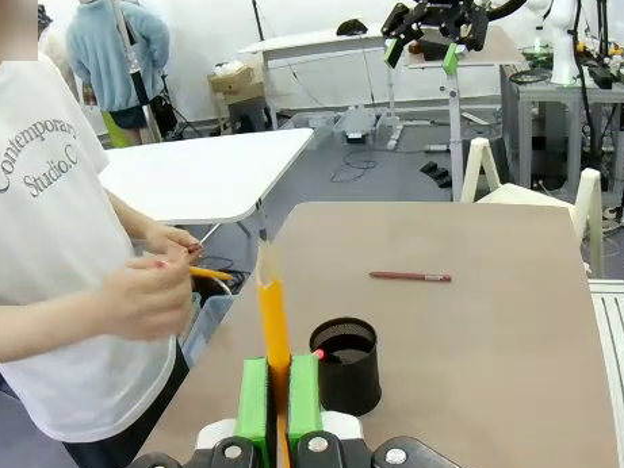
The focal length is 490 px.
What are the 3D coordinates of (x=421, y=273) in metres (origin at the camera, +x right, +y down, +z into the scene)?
(0.188, 0.067, 0.828)

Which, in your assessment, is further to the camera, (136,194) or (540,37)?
(540,37)

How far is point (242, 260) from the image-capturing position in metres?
2.648

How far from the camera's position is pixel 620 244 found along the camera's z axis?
216.2 cm

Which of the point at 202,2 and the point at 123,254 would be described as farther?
the point at 202,2

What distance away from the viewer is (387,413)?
0.590 m

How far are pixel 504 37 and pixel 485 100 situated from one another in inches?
59.77

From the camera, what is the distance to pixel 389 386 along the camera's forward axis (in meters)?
0.628

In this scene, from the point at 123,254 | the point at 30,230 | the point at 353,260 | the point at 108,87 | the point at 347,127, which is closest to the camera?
the point at 30,230

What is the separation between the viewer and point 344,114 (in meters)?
3.932

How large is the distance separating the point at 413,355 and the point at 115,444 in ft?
1.639

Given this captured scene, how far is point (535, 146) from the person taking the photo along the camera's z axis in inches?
109.52

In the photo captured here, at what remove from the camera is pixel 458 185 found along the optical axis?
2595 millimetres

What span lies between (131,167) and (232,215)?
2.125 ft

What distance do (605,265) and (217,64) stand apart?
3.788 metres

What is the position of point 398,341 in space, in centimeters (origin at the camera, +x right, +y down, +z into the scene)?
(12.8, 15.6, 69.9)

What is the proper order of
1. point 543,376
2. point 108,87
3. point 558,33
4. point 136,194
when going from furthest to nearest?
point 108,87
point 558,33
point 136,194
point 543,376

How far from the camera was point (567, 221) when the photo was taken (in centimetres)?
89.4

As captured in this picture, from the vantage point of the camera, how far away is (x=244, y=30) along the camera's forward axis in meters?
4.251

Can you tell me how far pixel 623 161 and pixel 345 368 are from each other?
2.314m

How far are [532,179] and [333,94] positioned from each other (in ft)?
7.126

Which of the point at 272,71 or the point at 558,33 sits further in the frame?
the point at 272,71

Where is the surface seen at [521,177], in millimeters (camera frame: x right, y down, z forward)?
(1106, -303, 2426)
